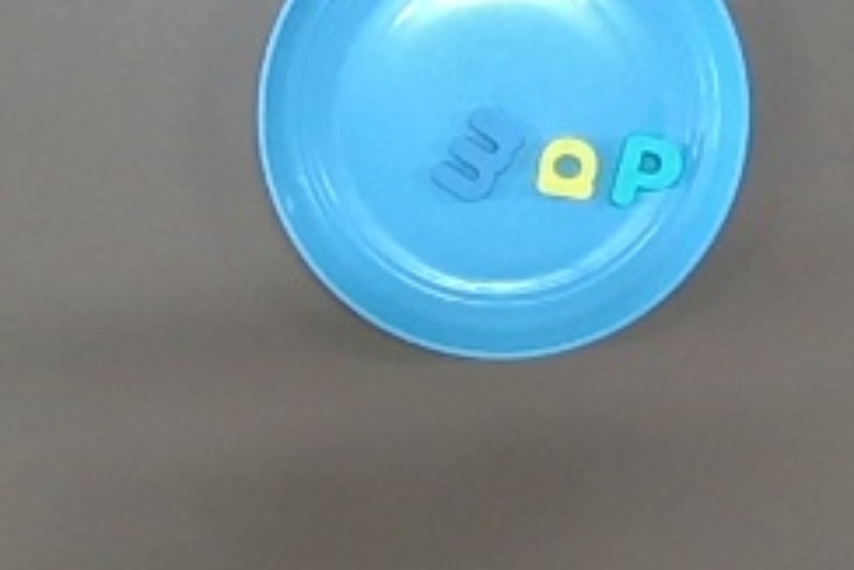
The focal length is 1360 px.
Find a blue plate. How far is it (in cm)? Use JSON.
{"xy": [505, 89], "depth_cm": 56.1}
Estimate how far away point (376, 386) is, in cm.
58.5
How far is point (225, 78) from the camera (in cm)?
56.2
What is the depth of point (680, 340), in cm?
58.6
